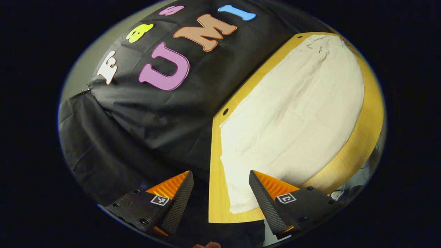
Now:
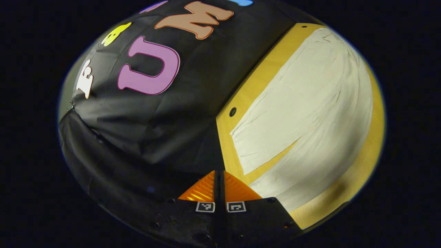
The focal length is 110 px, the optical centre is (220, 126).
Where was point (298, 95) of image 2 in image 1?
[270, 96]
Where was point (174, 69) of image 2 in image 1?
[184, 73]
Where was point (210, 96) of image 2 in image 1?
[209, 97]
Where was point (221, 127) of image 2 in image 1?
[215, 124]
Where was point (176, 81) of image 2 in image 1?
[184, 82]
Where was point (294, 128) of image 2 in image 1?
[262, 119]
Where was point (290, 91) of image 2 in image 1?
[266, 94]
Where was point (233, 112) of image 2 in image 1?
[225, 112]
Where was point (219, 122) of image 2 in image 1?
[215, 120]
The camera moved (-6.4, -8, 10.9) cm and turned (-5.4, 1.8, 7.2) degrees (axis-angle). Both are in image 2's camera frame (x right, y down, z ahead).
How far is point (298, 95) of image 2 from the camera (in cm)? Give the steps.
In image 1: (270, 96)
Lens distortion: too large to triangulate
Depth ~ 23.6 cm
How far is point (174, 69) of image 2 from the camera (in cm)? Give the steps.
In image 1: (184, 73)
Lens distortion: too large to triangulate
Depth ~ 33.2 cm
